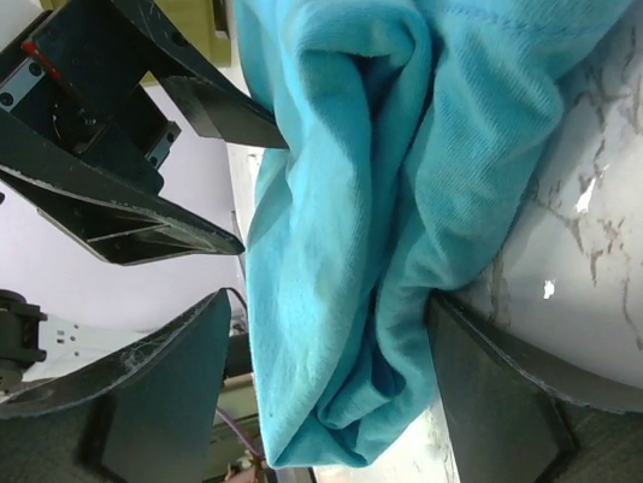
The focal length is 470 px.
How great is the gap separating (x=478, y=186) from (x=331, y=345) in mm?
64

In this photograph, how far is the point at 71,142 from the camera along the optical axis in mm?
246

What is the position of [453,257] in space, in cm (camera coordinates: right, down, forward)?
(3.0, 0.4, 10.6)

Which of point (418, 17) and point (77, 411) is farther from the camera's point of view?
point (418, 17)

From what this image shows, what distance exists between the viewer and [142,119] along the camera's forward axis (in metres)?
0.285

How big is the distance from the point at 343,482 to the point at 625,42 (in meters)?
0.364

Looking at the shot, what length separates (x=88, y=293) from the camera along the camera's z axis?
36.05 inches

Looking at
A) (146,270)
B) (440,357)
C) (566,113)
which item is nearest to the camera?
(566,113)

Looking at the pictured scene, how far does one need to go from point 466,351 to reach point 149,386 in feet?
0.221

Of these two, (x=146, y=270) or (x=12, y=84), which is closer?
(x=12, y=84)

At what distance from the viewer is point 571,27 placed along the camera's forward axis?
0.221ft

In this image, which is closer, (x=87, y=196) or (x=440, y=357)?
(x=440, y=357)

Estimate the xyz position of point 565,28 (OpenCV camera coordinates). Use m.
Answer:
(0.036, -0.032, 0.068)

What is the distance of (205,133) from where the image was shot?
0.288m

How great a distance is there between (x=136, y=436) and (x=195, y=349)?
33 mm

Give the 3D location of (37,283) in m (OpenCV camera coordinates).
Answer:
(-0.515, 0.077, 0.865)

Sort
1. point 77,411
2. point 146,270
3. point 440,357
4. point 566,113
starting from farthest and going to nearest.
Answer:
point 146,270 > point 440,357 > point 566,113 > point 77,411

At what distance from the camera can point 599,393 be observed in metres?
0.069

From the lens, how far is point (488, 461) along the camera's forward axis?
0.305 ft

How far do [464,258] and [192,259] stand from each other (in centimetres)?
92.5

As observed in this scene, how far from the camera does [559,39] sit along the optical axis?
0.069 metres

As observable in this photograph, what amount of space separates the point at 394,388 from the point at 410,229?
0.195ft

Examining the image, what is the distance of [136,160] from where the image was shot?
268 millimetres
